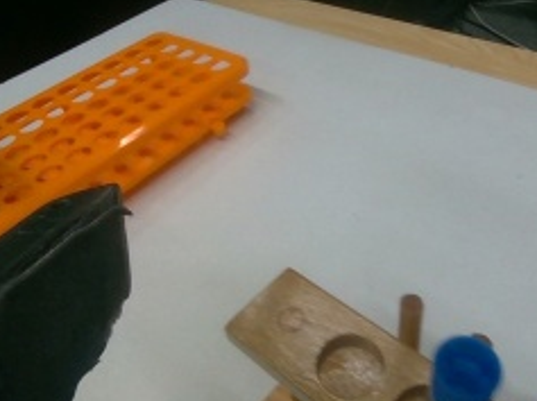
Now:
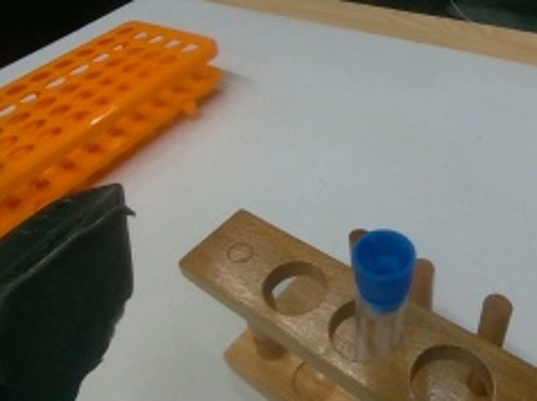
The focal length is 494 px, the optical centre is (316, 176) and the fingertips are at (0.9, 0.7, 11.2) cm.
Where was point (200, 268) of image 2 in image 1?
[249, 336]
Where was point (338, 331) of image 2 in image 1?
out of view
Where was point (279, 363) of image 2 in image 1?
out of view
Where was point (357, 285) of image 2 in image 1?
[434, 392]
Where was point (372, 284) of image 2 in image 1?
[454, 400]
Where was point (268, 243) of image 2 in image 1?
[320, 310]
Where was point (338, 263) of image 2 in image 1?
[392, 339]
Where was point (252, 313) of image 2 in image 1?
[308, 394]
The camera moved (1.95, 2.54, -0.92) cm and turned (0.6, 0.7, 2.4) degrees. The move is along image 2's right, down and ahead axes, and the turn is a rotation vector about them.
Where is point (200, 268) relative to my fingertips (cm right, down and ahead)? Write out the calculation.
In image 1: (249, 336)
Lens distortion: small
Without the rotation = (249, 336) rotated by (-0.6, -0.7, -2.4) degrees = (250, 345)
Shift in y = 345 − 268 = 77 px
Pixels from centre = 345 − 176 = 169 px
Depth = (focal length × move down − pixels from centre × move ahead) ÷ shift = (494 × 2.54 − 169 × (-0.92)) ÷ 77 = (1254.76 − (-155.48)) ÷ 77 = 1410.24 ÷ 77 = 18.3 cm
Right of the camera = (x − centre x) × depth ÷ focal length = (200 − 316) × 18.3 ÷ 494 = -4.3 cm
Down from the camera = (y − centre y) × depth ÷ focal length = (268 − 176) × 18.3 ÷ 494 = 3.4 cm
Offset = (right, down, depth) − fingertips = (-4.3, 3.4, 18.3) − (0.9, 0.7, 11.2) = (-5.2, 2.7, 7.1) cm
If I closed now, would that point be between the fingertips? no
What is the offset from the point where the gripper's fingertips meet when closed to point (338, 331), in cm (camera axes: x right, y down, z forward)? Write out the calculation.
In image 1: out of view, so can't triangulate
Estimated depth ≈ 16.3 cm
Right of the camera = (x − centre x) × depth ÷ focal length = (338 − 316) × 16.3 ÷ 494 = 0.7 cm
Down from the camera = (y − centre y) × depth ÷ focal length = (331 − 176) × 16.3 ÷ 494 = 5.1 cm
Offset = (right, down, depth) − fingertips = (0.7, 5.1, 16.3) − (0.9, 0.7, 11.2) = (-0.2, 4.4, 5.1) cm
If I closed now, would that point be between the fingertips? no
